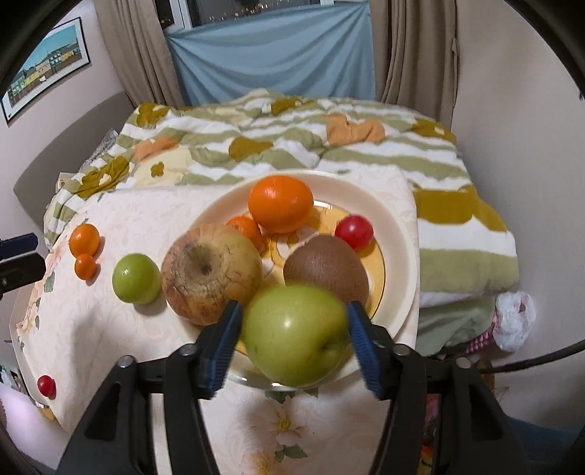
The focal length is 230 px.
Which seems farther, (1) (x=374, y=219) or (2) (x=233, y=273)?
(1) (x=374, y=219)

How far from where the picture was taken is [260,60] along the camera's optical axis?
101.4cm

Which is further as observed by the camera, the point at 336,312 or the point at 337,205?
the point at 337,205

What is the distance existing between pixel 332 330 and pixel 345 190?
0.153 m

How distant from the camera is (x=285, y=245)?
20.5 cm

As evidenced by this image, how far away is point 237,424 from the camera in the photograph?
0.403ft

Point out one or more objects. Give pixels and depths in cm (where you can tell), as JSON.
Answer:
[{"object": "red tomato", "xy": [46, 386]}, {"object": "plate", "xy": [399, 234], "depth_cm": 16.5}]

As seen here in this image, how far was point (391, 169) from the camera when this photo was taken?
24.6cm

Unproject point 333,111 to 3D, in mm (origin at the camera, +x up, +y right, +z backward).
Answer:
(571, 168, -787)

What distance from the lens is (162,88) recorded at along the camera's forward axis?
3.410ft

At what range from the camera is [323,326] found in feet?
0.295

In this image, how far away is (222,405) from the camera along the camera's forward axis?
13.2 centimetres

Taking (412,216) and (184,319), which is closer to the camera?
(184,319)

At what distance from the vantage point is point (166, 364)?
62 mm

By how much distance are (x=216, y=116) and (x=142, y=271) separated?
90.4cm

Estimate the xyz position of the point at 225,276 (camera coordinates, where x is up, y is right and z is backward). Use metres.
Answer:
(-0.016, -0.040, -0.129)

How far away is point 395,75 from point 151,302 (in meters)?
1.313

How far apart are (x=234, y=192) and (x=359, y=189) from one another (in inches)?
4.93
